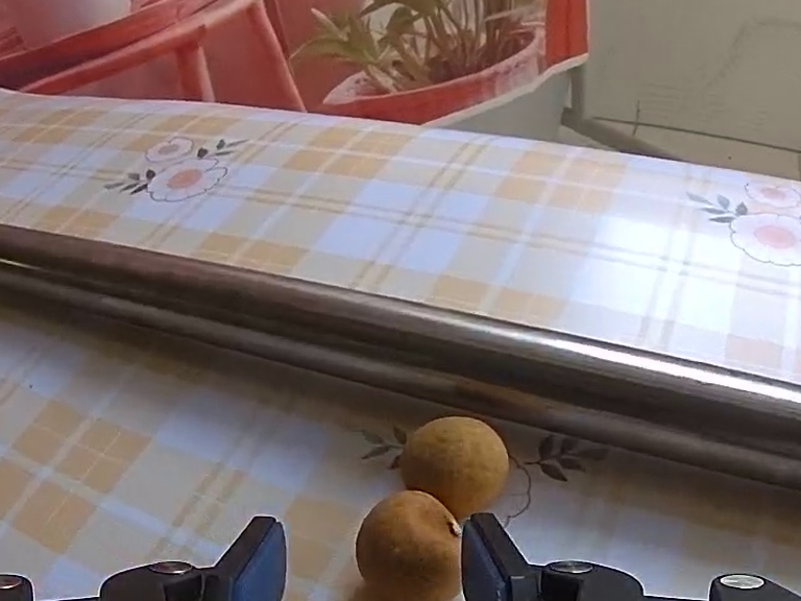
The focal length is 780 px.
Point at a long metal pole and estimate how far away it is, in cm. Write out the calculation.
Pixel: (573, 385)
Opposite edges: (538, 426), (559, 333)
Size in the image = √((559 − 538)² + (426 − 333)²) = 95 px
True size ≈ 2.6 cm
Distance from the camera = focal length × true size ÷ size in the image = 780 × 2.6 ÷ 95 = 21.3 cm
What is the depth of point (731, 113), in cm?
114.6
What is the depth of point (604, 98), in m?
1.22
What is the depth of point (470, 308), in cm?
26.5
